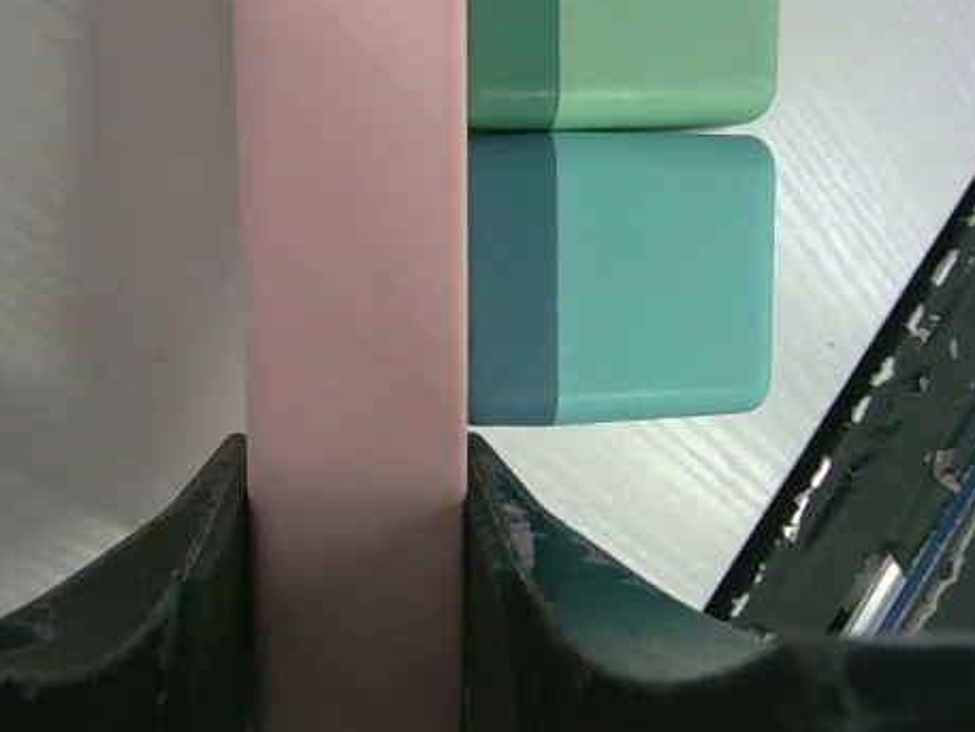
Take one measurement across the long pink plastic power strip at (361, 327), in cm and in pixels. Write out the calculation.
True size: about 2.6 cm
Opposite edges: (246, 329), (466, 326)
Size in the image = sqrt((466 - 246)^2 + (329 - 326)^2) = 220 px
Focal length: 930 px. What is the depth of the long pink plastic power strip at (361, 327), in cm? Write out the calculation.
Depth = focal length * true size / size in the image = 930 * 2.6 / 220 = 11.0 cm
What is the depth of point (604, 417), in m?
0.129
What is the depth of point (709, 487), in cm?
22.8
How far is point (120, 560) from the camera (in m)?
0.092
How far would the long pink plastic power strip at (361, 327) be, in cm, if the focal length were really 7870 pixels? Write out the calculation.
Depth = focal length * true size / size in the image = 7870 * 2.6 / 220 = 93.0 cm
